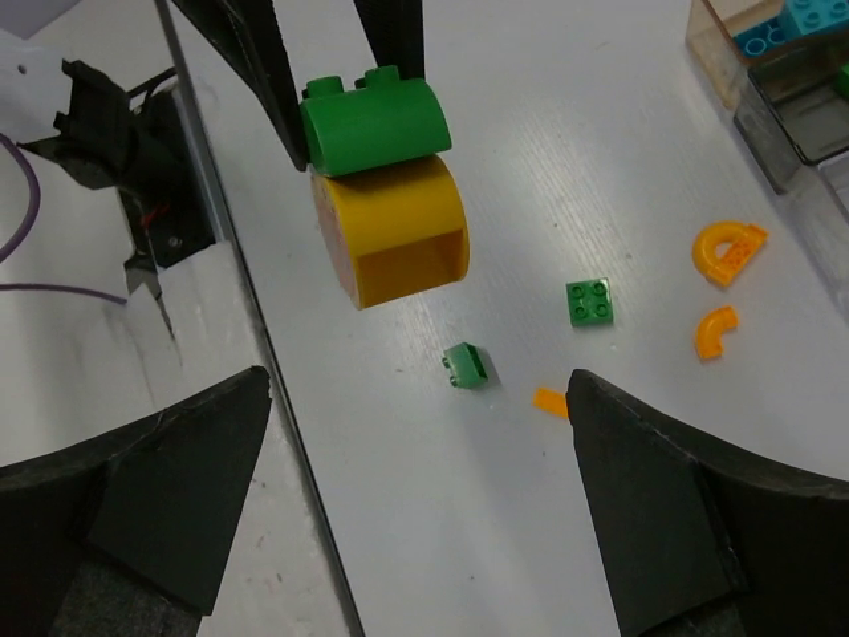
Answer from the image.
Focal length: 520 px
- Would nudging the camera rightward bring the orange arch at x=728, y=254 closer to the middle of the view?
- Yes.
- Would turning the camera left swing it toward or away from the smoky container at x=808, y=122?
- Away from.
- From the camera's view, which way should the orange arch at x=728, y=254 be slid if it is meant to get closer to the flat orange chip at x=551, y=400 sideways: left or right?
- Left.
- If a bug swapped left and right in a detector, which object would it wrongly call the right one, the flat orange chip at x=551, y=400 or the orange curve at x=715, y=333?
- The flat orange chip.
